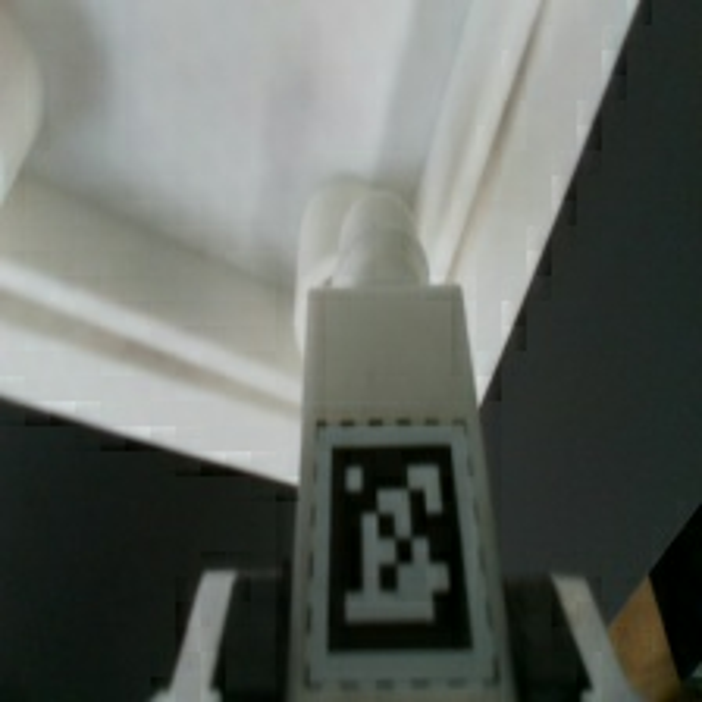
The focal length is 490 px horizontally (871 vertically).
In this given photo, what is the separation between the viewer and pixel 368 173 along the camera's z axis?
167 millimetres

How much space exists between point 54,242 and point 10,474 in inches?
3.91

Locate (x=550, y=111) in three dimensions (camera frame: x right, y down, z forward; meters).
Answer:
(0.051, -0.034, 0.130)

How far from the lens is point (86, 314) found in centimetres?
16.0

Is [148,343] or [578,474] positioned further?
[578,474]

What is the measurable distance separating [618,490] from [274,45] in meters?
0.198

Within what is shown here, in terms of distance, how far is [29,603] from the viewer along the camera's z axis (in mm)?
265

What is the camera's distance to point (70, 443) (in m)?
0.217

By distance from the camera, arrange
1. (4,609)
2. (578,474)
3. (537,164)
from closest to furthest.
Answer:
1. (537,164)
2. (578,474)
3. (4,609)

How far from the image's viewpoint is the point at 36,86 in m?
0.151

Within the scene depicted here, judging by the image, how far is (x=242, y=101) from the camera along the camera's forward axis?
0.157 metres

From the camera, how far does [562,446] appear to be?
226 mm

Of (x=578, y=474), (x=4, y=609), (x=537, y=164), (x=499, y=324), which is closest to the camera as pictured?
(x=537, y=164)

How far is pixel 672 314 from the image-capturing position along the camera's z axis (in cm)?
19.8

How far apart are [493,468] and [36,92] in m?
0.196

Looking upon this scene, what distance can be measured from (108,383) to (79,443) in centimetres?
6.6

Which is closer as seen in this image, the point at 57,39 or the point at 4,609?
the point at 57,39

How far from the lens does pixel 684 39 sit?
15.4 cm

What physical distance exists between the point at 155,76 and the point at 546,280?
0.470 ft

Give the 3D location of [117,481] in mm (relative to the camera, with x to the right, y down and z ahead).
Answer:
(-110, 35, 228)

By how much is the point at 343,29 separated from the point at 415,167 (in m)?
0.036

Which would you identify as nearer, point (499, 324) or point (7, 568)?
point (499, 324)

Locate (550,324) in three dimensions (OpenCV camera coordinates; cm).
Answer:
(7.7, -0.5, 19.8)
